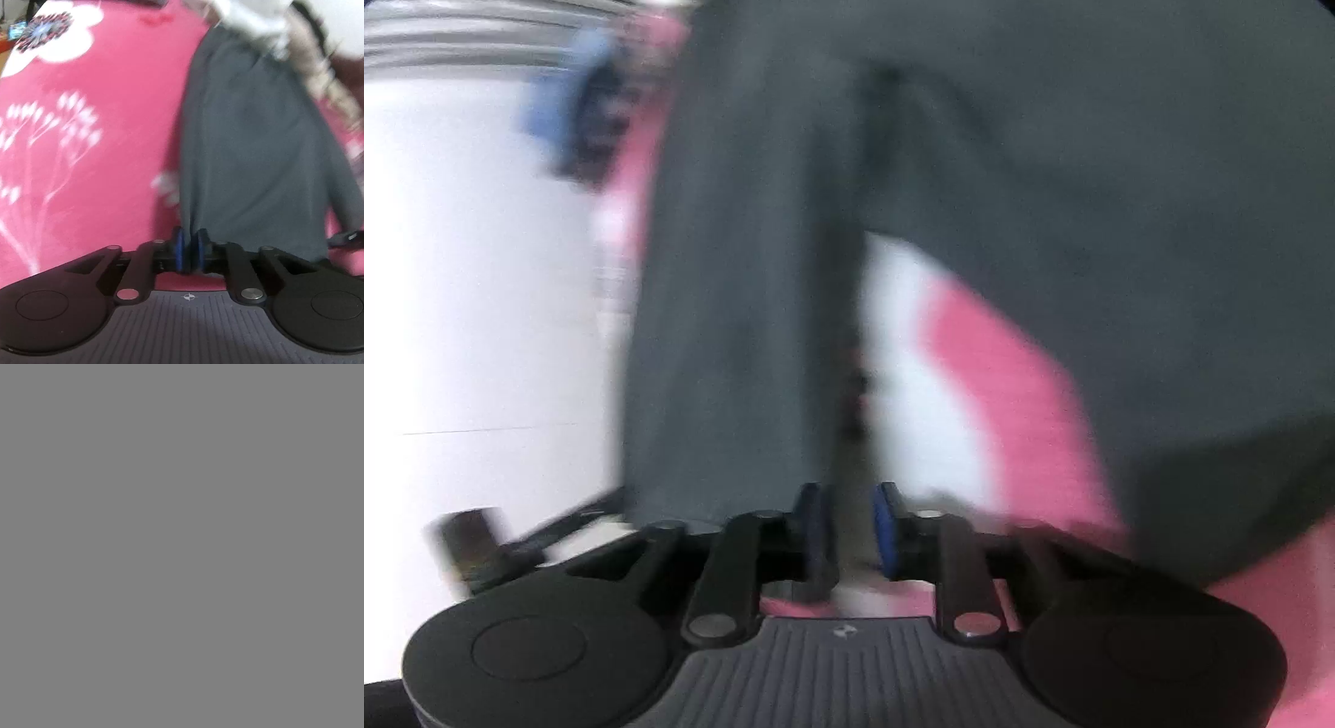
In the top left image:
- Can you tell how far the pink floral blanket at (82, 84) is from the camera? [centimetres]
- 23.1cm, roughly.
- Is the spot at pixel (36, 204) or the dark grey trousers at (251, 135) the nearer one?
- That would be the spot at pixel (36, 204).
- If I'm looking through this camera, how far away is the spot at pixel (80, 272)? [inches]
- It's 2.8in away.
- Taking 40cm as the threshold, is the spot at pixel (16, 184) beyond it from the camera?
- No.
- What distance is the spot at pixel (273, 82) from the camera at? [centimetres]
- 36.5cm.
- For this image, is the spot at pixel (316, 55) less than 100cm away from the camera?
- Yes.
